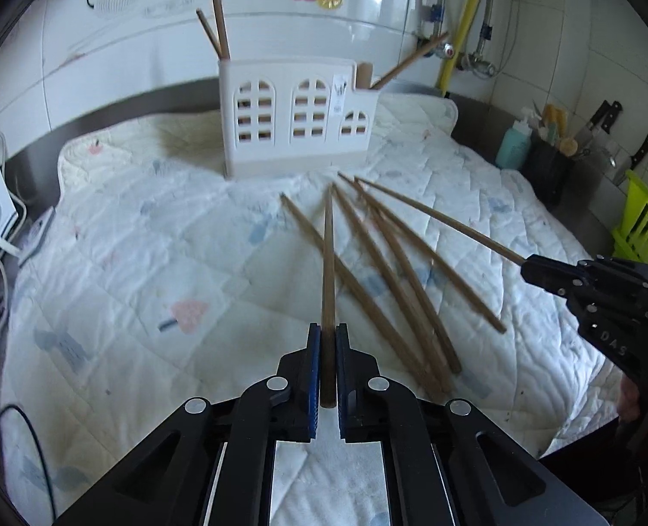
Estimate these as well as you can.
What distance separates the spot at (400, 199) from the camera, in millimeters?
The depth is 290 millimeters.
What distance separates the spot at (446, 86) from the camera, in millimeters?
The depth is 442 millimeters.
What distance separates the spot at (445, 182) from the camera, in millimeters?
The depth is 342 millimeters.
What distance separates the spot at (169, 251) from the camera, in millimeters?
The depth is 203 millimeters.
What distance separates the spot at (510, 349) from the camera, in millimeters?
The depth is 161 millimeters.
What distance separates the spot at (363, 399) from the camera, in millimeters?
The depth is 70 millimeters.
